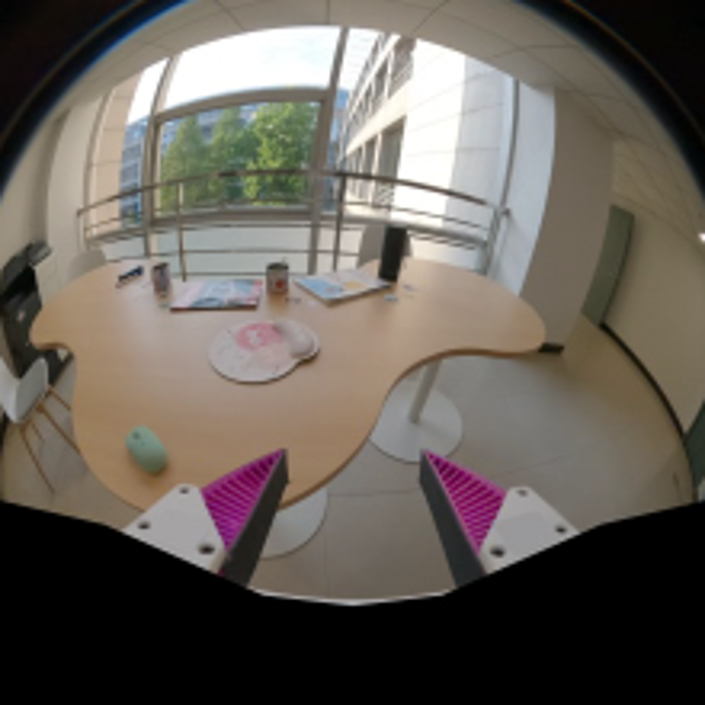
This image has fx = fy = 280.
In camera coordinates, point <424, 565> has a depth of 81.9 cm.
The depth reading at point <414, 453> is 127.4 cm.
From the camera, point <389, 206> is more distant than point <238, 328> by 128.0 cm.
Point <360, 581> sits 76.0 cm from the camera.
